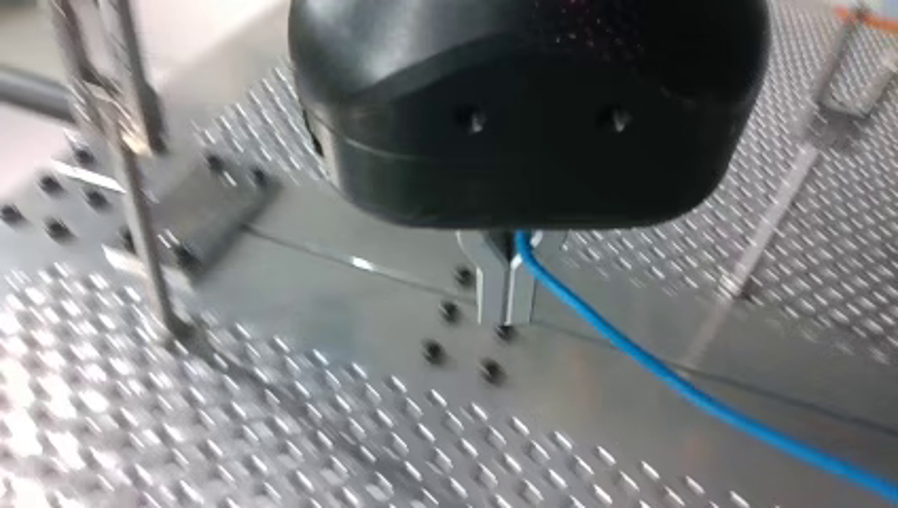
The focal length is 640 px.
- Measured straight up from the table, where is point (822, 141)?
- 0.106 meters
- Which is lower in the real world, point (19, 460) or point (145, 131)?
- point (19, 460)
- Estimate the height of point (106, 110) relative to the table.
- 0.120 meters
